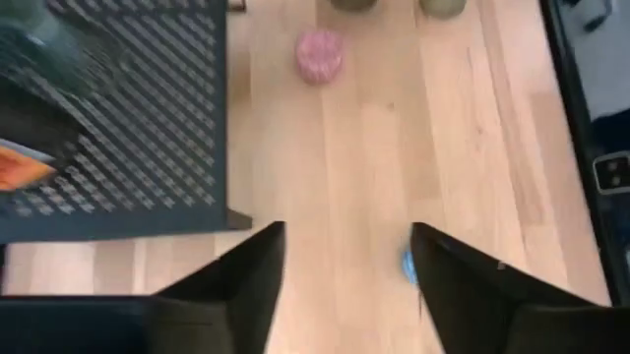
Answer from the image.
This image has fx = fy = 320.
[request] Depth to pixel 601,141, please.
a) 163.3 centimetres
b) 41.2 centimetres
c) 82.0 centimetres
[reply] b
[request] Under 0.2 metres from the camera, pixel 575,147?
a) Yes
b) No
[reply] b
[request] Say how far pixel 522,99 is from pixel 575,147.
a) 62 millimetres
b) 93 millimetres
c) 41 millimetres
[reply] b
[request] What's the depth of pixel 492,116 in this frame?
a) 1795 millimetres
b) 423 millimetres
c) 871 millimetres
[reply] b
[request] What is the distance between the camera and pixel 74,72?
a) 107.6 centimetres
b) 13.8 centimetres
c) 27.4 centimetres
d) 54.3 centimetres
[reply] c
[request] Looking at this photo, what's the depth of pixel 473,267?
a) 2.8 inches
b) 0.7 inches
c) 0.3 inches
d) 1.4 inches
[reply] a
